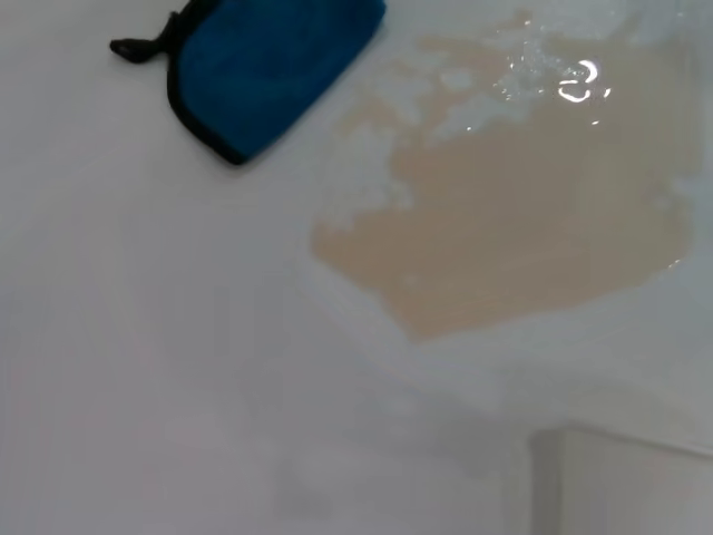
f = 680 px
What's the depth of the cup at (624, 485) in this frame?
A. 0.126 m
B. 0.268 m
B
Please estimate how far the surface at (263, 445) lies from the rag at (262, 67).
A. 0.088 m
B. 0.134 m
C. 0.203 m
C
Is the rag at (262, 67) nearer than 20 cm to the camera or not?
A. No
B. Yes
A
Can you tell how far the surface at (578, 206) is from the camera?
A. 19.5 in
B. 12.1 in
B
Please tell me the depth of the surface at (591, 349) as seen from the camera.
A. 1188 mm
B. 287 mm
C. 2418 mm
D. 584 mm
B
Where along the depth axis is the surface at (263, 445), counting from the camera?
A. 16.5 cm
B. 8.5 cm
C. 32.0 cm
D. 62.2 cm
C
